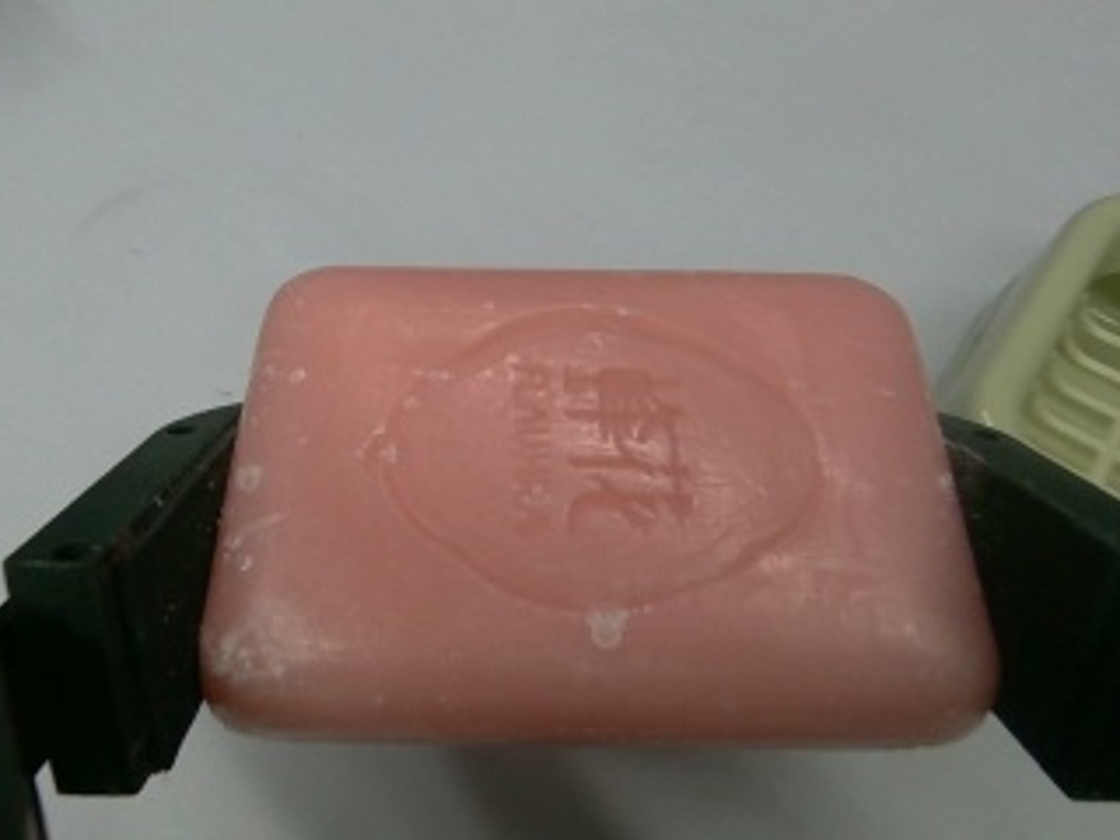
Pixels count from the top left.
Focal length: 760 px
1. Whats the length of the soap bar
72 millimeters
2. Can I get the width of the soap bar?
48 millimeters
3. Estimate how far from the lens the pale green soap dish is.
144 millimeters
